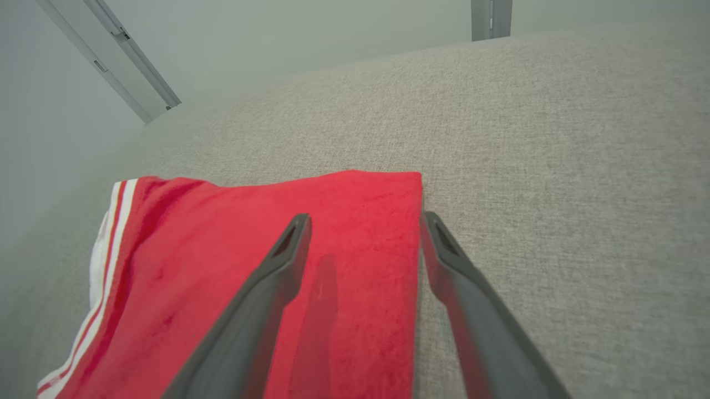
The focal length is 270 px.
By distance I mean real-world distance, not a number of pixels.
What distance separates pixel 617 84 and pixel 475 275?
0.208m

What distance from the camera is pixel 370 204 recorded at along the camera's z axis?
0.168 meters

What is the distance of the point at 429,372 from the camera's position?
11.2cm

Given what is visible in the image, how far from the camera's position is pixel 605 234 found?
12.1cm

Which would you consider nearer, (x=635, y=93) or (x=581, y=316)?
(x=581, y=316)

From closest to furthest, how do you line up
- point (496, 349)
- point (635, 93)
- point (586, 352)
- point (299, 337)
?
point (496, 349) → point (586, 352) → point (299, 337) → point (635, 93)

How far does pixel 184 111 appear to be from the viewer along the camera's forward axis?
450mm

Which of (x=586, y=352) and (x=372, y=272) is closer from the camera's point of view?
(x=586, y=352)

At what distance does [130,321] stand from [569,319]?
8.73 inches

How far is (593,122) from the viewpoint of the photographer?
0.164 m

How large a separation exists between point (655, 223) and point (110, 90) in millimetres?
1142

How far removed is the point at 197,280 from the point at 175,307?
17 mm

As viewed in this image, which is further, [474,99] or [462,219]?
[474,99]

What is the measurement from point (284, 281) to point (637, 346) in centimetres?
12.8

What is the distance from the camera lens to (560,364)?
0.323ft

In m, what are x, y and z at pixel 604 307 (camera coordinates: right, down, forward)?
(0.100, 0.044, 0.104)

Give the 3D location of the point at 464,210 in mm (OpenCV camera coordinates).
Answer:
(62, 7, 151)

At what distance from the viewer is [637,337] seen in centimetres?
9.5

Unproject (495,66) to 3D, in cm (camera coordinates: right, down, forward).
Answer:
(12.9, -11.9, 24.5)

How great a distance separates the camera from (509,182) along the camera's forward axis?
0.154 meters

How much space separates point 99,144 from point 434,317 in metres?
0.965

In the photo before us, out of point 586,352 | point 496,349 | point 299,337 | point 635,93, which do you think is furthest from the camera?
point 635,93

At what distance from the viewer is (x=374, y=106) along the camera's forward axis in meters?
0.255
